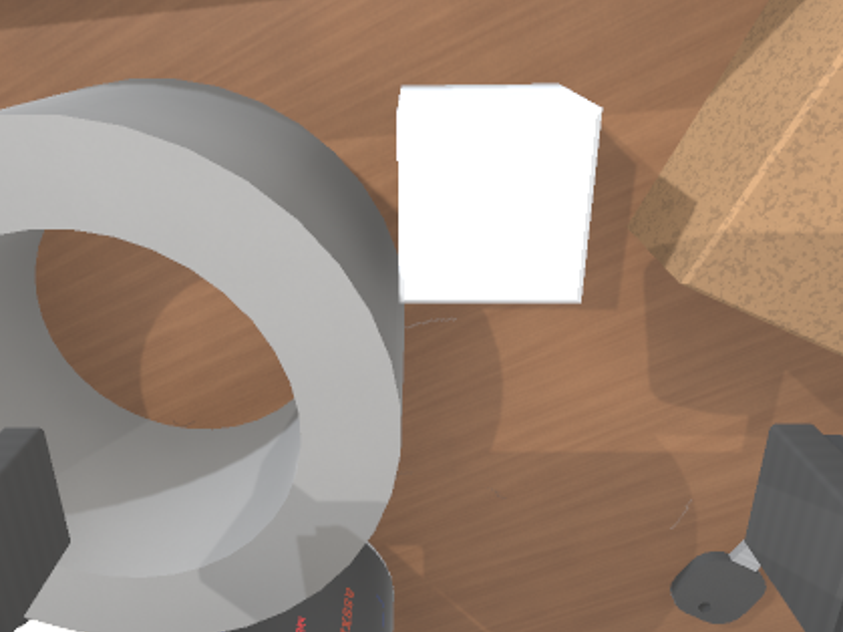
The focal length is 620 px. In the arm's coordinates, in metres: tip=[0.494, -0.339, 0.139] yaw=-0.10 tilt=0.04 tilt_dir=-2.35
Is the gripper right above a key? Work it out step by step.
Key: pixel (719, 584)
Spot straight below the gripper: (407, 284)
Gap right in the picture ≈ 0.091 m
Gap up in the picture ≈ -0.093 m
Picture right, in the arm's axes = (cos(yaw), sin(yaw)) = (cos(-0.10), sin(-0.10)) = (0.995, -0.100)
Picture up, in the arm's axes = (-sin(yaw), cos(yaw)) = (0.100, 0.995)
Move = gap right * picture right + gap up * picture up = 0.091 * (0.995, -0.100) + (-0.093) * (0.100, 0.995) = (0.081, -0.102) m
Target = tip + move = (0.494, -0.339) + (0.081, -0.102) = (0.575, -0.441) m
Distance to move = sqrt(0.081^2 + (-0.102)^2) = 0.130 m
Lined up (within 0.02 m)? 0.130 >= 0.02, so no
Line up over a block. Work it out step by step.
Block: pixel (493, 192)
Spot straight below the gripper: (407, 284)
Gap right in the picture ≈ 0.016 m
Gap up in the picture ≈ 0.035 m
Picture right, in the arm's axes = (cos(yaw), sin(yaw)) = (cos(-0.10), sin(-0.10)) = (0.995, -0.100)
Picture up, in the arm's axes = (-sin(yaw), cos(yaw)) = (0.100, 0.995)
Move = gap right * picture right + gap up * picture up = 0.016 * (0.995, -0.100) + 0.035 * (0.100, 0.995) = (0.019, 0.033) m
Target = tip + move = (0.494, -0.339) + (0.019, 0.033) = (0.513, -0.306) m
Distance to move = sqrt(0.019^2 + 0.033^2) = 0.038 m
Already lined up (within 0.02 m)? 0.038 >= 0.02, so no
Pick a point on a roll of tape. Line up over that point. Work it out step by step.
Roll of tape: pixel (119, 471)
Spot straight below the gripper: (407, 284)
Gap right in the picture ≈ -0.070 m
Gap up in the picture ≈ -0.041 m
Picture right, in the arm's axes = (cos(yaw), sin(yaw)) = (cos(-0.10), sin(-0.10)) = (0.995, -0.100)
Picture up, in the arm's axes = (-sin(yaw), cos(yaw)) = (0.100, 0.995)
Move = gap right * picture right + gap up * picture up = -0.070 * (0.995, -0.100) + (-0.041) * (0.100, 0.995) = (-0.074, -0.034) m
Target = tip + move = (0.494, -0.339) + (-0.074, -0.034) = (0.420, -0.373) m
Distance to move = sqrt((-0.074)^2 + (-0.034)^2) = 0.081 m
Already lined up (within 0.02 m)? 0.081 >= 0.02, so no
